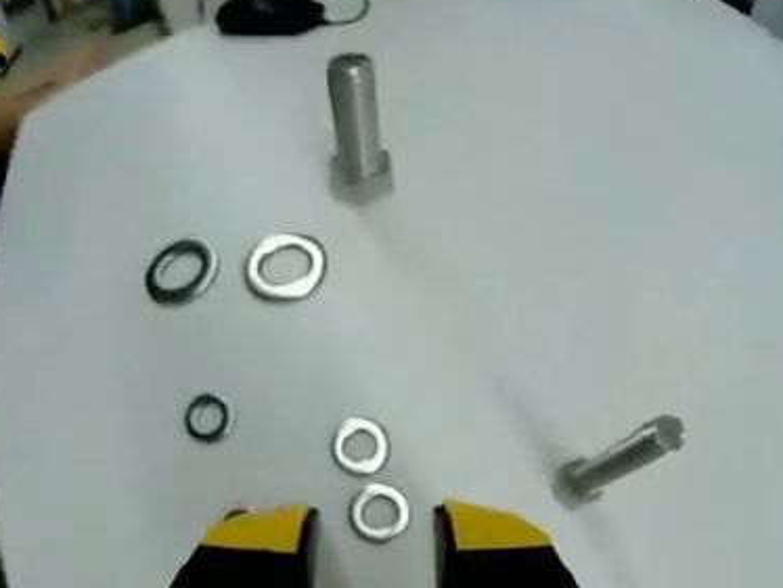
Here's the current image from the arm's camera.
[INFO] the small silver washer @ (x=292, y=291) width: 1.4 inches
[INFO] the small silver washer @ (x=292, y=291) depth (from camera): 7.0 inches
